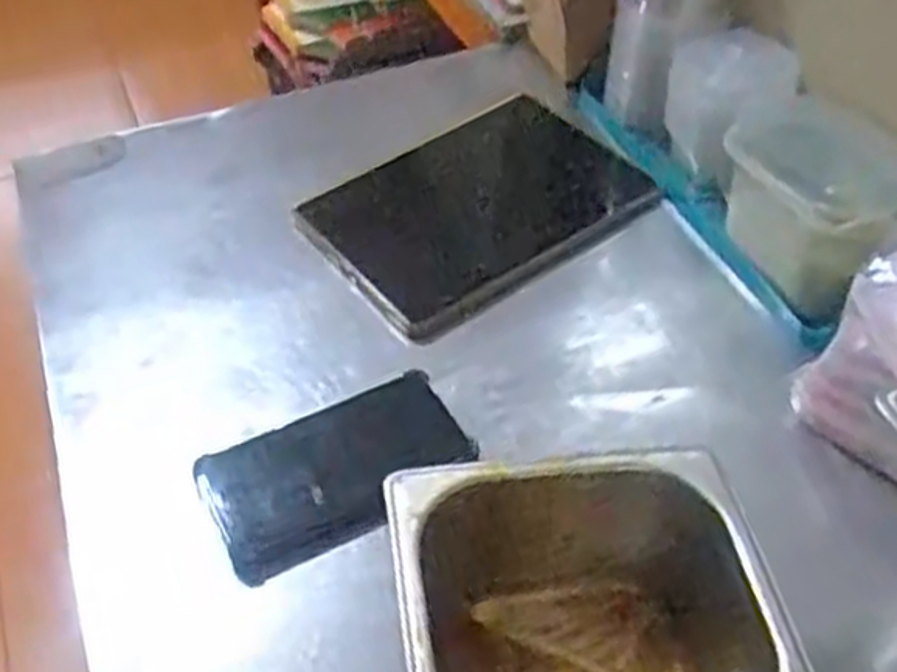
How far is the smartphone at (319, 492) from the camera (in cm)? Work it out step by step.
Edge pixels: (216, 529), (456, 421)
True span across the view ≈ 16.4 cm
Apparent span = √((456 - 216)² + (529 - 421)²) = 263 px
Focal length ≈ 1060 px
Depth = focal length × true span / apparent span = 1060 × 16.4 / 263 = 66.1 cm
